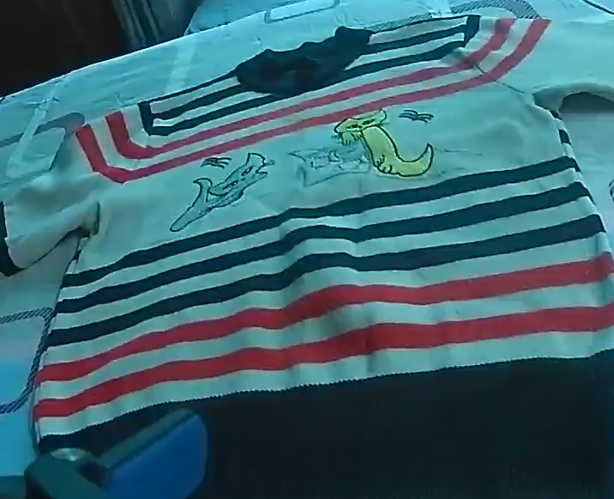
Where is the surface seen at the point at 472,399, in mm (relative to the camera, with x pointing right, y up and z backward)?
(91, -84, -341)

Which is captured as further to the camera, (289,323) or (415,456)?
(289,323)

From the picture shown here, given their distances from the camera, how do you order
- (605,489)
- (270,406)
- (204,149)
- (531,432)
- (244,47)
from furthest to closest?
1. (244,47)
2. (204,149)
3. (270,406)
4. (531,432)
5. (605,489)

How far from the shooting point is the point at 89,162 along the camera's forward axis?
661mm

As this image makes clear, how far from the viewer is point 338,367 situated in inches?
15.21

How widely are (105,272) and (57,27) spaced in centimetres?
214.0

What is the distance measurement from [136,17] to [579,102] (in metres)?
1.975

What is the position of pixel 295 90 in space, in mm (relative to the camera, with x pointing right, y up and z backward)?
(-15, 167, -661)

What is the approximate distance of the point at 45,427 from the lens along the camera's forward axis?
0.419 m

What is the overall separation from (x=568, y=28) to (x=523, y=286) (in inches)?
14.14

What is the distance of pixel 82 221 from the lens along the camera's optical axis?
1.916ft

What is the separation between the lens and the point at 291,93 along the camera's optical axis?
0.660 meters

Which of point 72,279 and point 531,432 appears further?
point 72,279

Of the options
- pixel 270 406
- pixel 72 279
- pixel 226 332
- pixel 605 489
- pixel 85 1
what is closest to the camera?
pixel 605 489

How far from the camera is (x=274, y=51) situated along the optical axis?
2.411 ft

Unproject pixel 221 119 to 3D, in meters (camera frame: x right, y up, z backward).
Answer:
(-0.092, 0.135, -0.657)

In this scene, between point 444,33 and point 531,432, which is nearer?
point 531,432

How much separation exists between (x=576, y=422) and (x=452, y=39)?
1.495 feet

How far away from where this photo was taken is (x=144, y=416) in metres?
0.402

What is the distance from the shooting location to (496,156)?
48.0 cm

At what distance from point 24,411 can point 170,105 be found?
1.305 feet

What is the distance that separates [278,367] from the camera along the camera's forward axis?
40.1 cm

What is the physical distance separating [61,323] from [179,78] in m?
0.398
